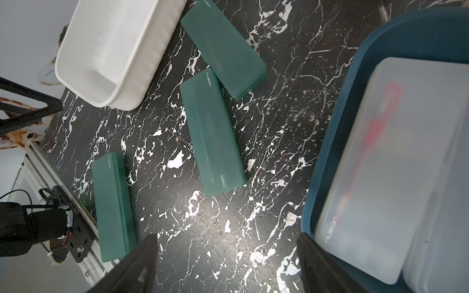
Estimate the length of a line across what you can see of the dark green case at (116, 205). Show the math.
Real size ≈ 7.7 cm
Opposite edges: (95, 208), (130, 204)
Size in pixels = √((130 − 95)² + (208 − 204)²) = 35 px
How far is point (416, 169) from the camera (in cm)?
15.2
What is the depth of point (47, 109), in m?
0.206
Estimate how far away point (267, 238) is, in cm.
24.1
